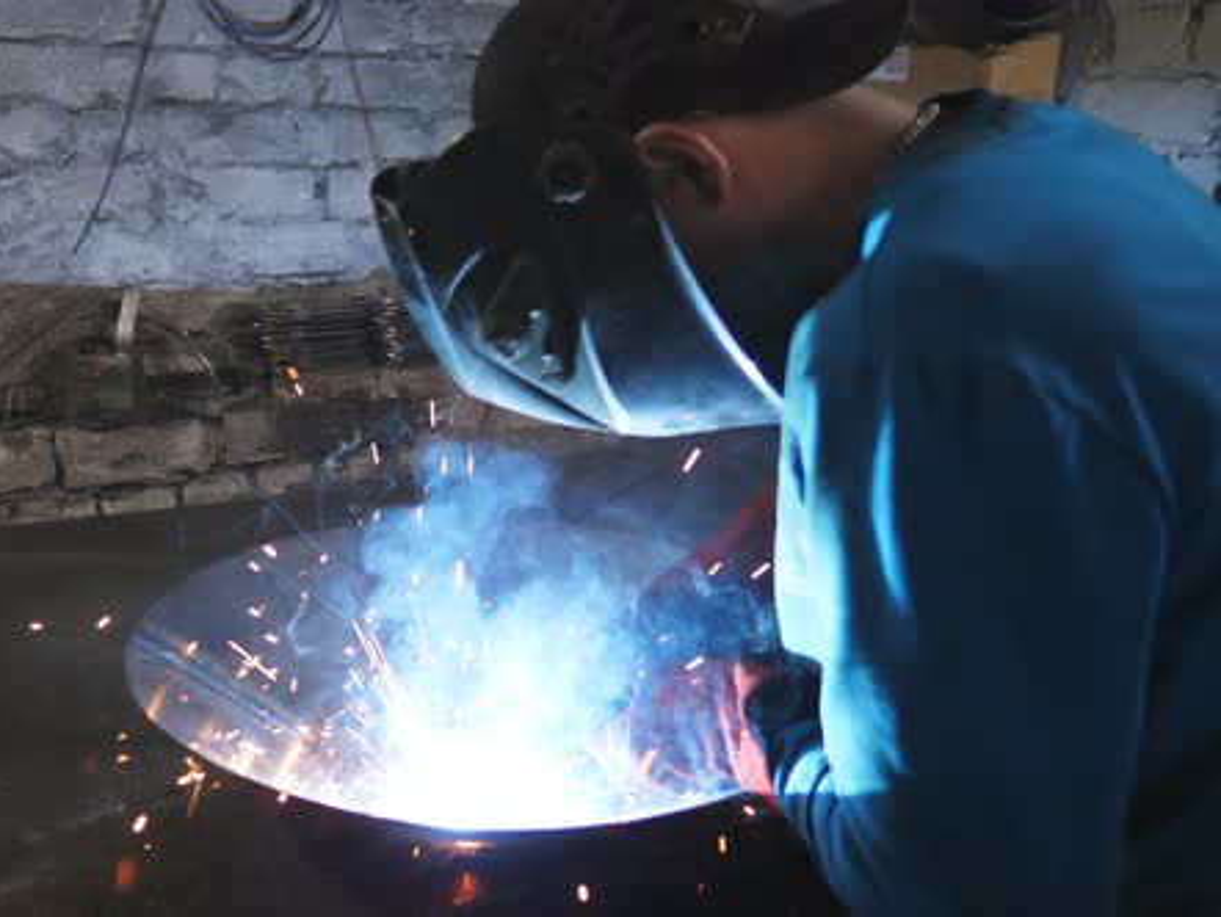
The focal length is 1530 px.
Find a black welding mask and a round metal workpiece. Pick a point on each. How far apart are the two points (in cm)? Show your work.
Black welding mask: at (562, 285), depth ≈ 84.0 cm
Round metal workpiece: at (435, 680), depth ≈ 118.7 cm
Gap across the image ≈ 27.5 cm
Depth gap = 118.7 - 84.0 = 34.7 cm
Total distance = sqrt(gap across the image^2 + depth gap^2) = sqrt(27.5^2 + 34.7^2) = 44.3 cm
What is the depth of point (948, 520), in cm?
68.8
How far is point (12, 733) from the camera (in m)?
1.073
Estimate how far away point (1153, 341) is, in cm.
67.9
